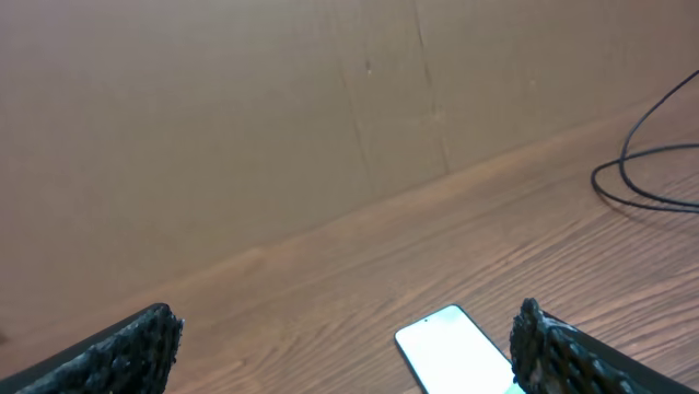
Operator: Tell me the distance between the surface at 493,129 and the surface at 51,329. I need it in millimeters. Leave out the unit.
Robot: 846
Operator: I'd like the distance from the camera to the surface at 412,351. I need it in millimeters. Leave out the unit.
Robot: 332
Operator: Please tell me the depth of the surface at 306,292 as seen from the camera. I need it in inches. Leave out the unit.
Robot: 18.8
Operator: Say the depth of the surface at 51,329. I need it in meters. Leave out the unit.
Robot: 0.587
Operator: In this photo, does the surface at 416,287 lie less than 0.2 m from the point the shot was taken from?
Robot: no
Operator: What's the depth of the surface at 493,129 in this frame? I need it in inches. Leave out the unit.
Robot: 26.2
